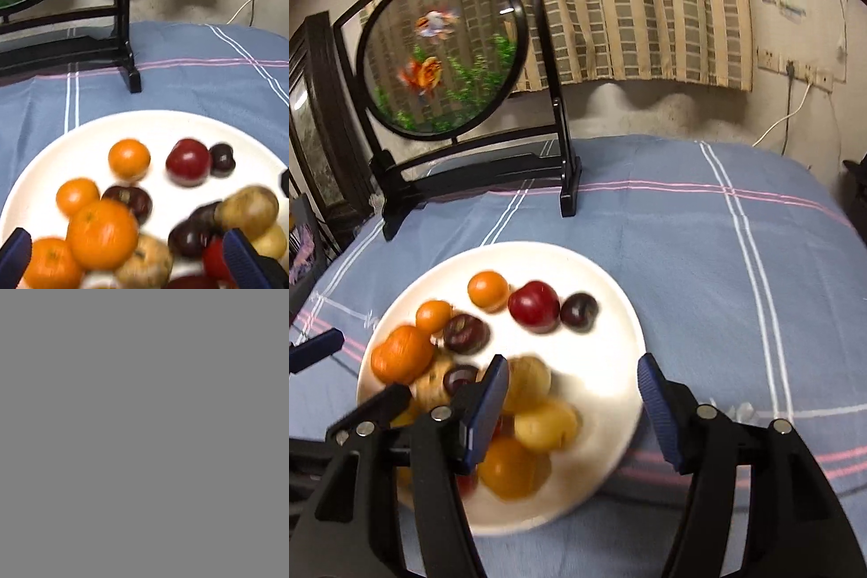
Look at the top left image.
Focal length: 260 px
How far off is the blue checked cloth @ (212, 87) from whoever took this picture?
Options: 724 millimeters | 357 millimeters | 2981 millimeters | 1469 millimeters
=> 357 millimeters
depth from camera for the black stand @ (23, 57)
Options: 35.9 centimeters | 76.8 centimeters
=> 35.9 centimeters
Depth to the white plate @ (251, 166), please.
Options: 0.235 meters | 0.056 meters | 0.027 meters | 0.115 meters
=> 0.235 meters
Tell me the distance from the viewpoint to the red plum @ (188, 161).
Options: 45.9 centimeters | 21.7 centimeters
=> 21.7 centimeters
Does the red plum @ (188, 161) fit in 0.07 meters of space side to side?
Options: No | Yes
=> Yes
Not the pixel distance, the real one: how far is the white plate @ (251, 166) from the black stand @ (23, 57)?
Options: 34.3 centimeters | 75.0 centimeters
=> 34.3 centimeters
